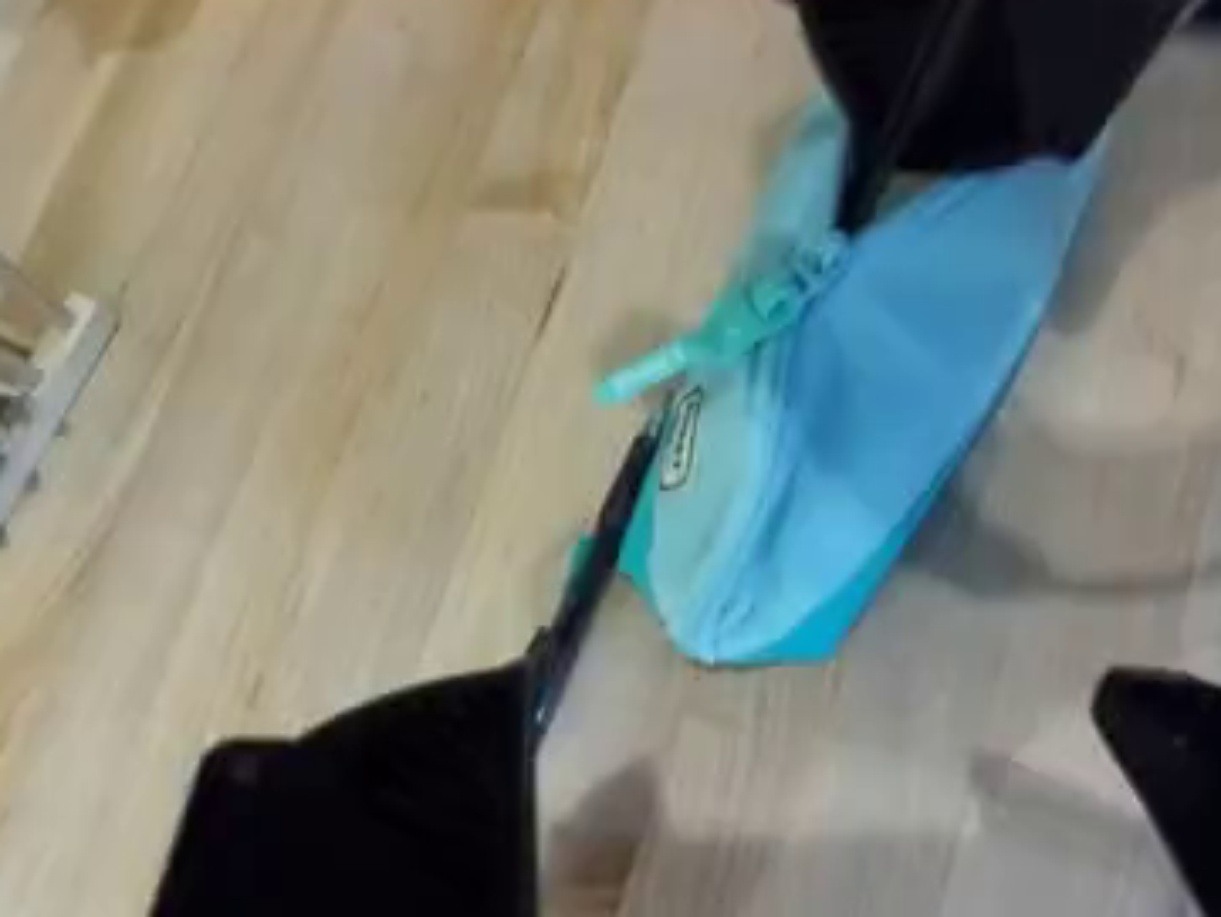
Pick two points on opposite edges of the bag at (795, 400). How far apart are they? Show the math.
Physical span ≈ 14.3 cm
Opposite edges: (659, 611), (938, 180)
Apparent span = sqrt((938 - 659)^2 + (611 - 180)^2) = 513 px
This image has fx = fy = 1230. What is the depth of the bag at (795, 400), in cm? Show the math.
Depth = focal length * physical span / apparent span = 1230 * 14.3 / 513 = 34.3 cm
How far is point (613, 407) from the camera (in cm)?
43.4
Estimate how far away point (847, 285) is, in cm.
33.2
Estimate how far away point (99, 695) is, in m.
0.449
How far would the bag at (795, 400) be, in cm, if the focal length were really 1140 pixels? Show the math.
Depth = focal length * physical span / apparent span = 1140 * 14.3 / 513 = 31.8 cm
